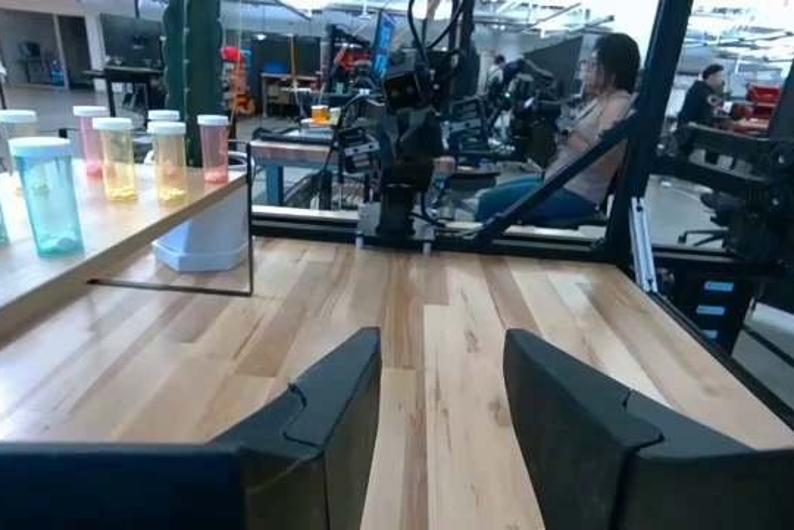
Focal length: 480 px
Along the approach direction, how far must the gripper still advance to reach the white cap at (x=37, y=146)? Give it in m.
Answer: 0.153
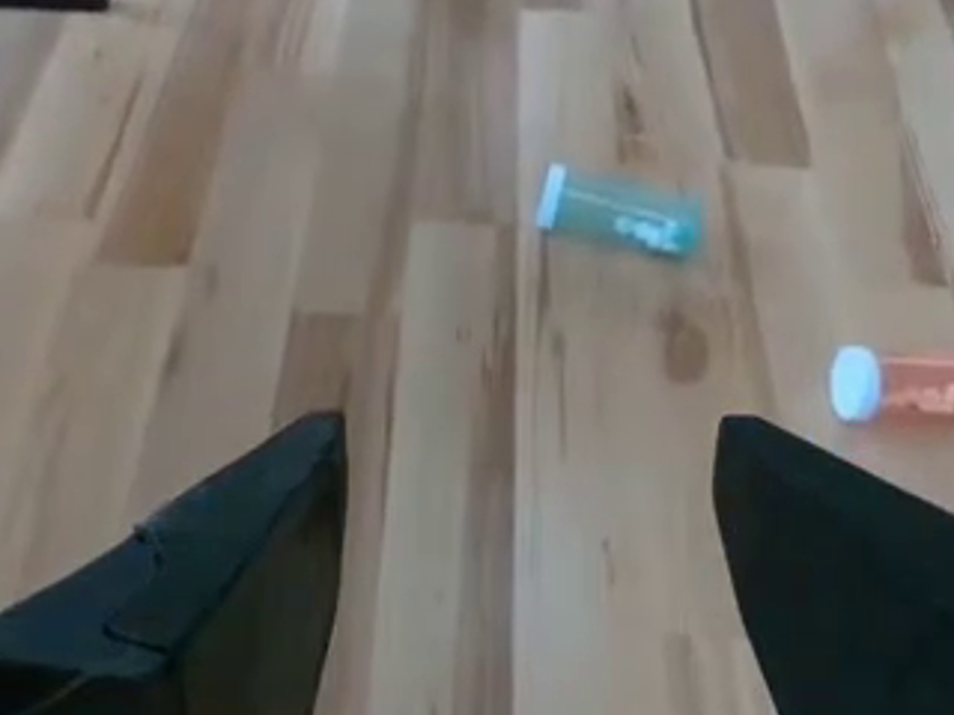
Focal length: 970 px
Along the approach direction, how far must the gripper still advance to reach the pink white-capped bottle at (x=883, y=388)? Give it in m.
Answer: 0.215
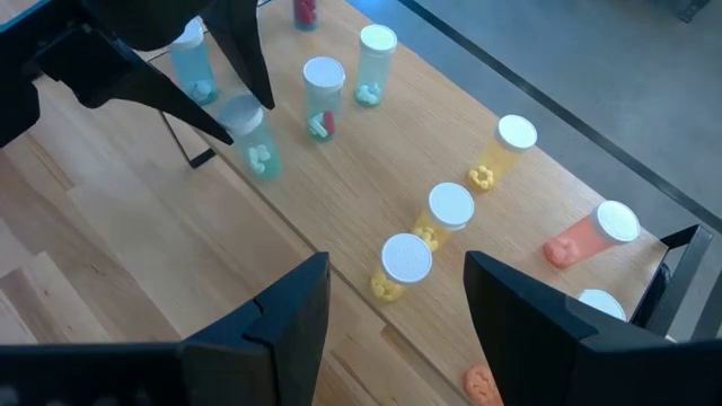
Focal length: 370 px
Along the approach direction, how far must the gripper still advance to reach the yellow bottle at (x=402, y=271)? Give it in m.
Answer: 0.064
